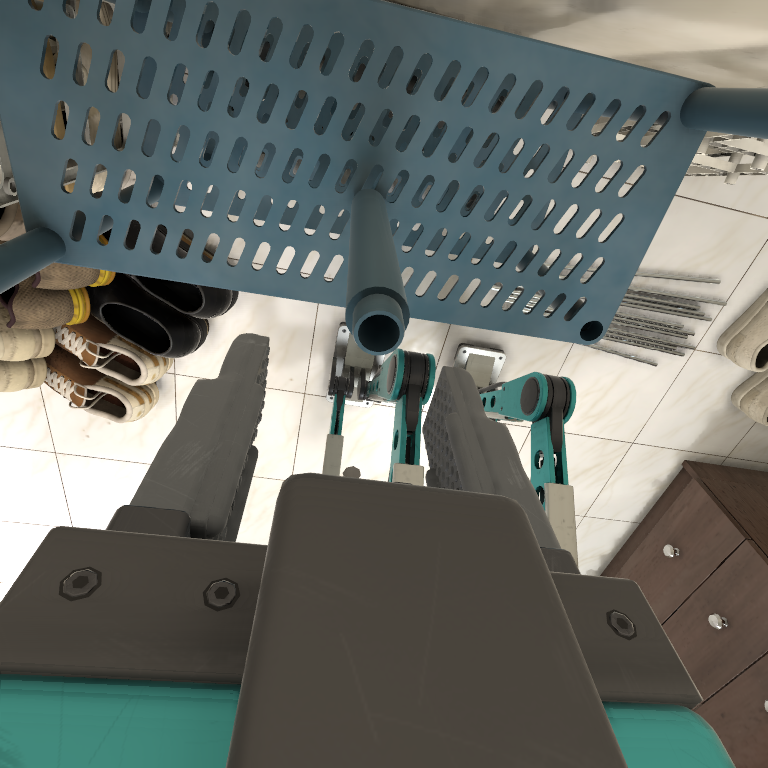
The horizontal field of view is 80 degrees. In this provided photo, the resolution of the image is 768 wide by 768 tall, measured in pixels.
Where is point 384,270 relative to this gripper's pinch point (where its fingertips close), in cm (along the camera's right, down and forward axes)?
(1.1, -5.0, 4.4)

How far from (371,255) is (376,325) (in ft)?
0.123

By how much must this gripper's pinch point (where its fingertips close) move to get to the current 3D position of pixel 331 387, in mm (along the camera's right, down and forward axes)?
(-99, 7, 810)

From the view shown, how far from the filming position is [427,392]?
610 mm

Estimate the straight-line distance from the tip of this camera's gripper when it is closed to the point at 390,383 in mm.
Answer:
462

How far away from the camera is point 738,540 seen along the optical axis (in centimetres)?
108.9

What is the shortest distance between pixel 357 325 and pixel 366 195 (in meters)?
0.194

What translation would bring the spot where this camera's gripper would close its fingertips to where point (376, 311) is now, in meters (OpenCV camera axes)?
(0.008, -0.028, 0.016)

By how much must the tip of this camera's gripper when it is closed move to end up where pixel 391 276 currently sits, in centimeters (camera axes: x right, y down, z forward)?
(1.4, -4.7, 4.1)

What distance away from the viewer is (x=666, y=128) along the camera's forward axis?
35.5cm

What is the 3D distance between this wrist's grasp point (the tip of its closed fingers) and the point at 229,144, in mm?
282

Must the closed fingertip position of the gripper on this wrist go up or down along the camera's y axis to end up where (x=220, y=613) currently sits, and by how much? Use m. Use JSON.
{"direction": "down", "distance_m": 0.030}

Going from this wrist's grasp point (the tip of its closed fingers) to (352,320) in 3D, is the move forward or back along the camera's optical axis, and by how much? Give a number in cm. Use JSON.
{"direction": "forward", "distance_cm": 3.4}

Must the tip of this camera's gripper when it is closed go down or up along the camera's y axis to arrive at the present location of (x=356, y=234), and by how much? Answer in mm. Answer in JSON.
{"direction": "up", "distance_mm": 85}

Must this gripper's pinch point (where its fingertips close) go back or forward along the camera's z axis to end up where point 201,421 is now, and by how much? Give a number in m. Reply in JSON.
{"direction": "back", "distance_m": 0.053}

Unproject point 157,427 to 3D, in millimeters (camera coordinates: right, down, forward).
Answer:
(-569, 109, 1154)

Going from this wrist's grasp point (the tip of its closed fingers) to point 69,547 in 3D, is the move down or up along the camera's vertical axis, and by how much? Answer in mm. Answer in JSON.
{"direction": "down", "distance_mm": 22}

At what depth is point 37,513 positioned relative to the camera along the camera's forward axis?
4.262 feet

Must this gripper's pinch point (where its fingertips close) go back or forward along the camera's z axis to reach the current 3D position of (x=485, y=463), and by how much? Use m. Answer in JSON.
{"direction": "back", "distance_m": 0.043}
